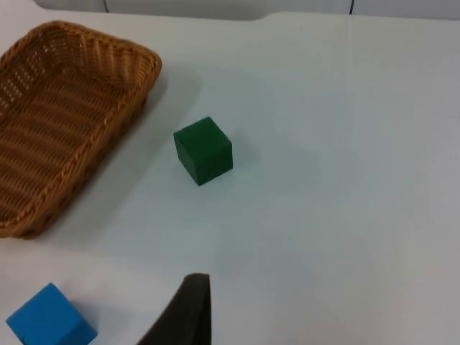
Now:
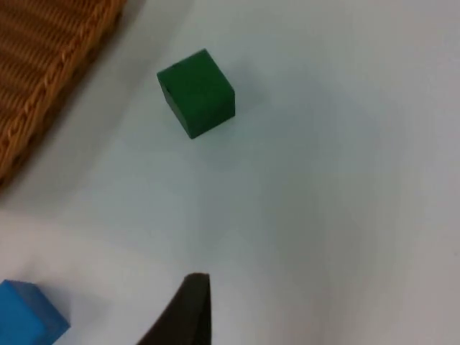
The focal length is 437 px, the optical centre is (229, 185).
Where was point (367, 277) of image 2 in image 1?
[349, 283]
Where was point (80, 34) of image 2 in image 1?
[117, 107]
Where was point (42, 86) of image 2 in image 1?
[89, 141]
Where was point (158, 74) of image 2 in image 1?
[174, 134]
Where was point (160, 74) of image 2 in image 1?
[175, 133]
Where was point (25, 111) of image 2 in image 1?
[75, 158]
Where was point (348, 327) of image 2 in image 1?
[337, 324]
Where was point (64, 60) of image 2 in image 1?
[105, 124]
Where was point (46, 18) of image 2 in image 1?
[88, 107]
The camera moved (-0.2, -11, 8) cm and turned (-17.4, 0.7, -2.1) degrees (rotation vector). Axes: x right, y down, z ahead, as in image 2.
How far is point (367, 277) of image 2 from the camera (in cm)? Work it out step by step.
In image 1: (349, 283)
Lens distortion: small
With the camera's turn undone = (349, 283) rotated by (17.4, -0.7, 2.1) degrees = (339, 153)
Parallax in y = 153 - 277 = -124 px
Pixels from centre = 153 - 185 = -32 px
Depth = (focal length * move down - pixels from centre * move ahead) / parallax = (437 * (-11) - (-32) * 8) / (-124) = (-4807 - (-256)) / (-124) = -4551 / (-124) = 36.7 cm
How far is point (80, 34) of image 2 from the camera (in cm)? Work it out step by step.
In image 1: (117, 107)
Lens distortion: small
With the camera's turn undone = (117, 107) rotated by (17.4, -0.7, 2.1) degrees = (104, -48)
Parallax in y = -48 - 34 = -82 px
Pixels from centre = -48 - 185 = -233 px
Depth = (focal length * move down - pixels from centre * move ahead) / parallax = (437 * (-11) - (-233) * 8) / (-82) = (-4807 - (-1864)) / (-82) = -2943 / (-82) = 35.9 cm
